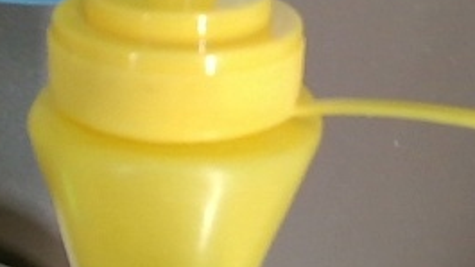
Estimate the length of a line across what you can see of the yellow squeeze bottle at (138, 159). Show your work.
True size ≈ 3.7 cm
Opposite edges: (49, 184), (296, 115)
Size in pixels = √((296 - 49)² + (184 - 115)²) = 256 px
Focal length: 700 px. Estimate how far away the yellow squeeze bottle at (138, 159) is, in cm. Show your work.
Depth = focal length × true size / size in pixels = 700 × 3.7 / 256 = 10.1 cm
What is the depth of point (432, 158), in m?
0.37
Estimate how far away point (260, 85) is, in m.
0.10
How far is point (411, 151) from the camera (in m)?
0.36
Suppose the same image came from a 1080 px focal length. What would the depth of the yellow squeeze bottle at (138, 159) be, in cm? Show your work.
Depth = focal length × true size / size in pixels = 1080 × 3.7 / 256 = 15.6 cm
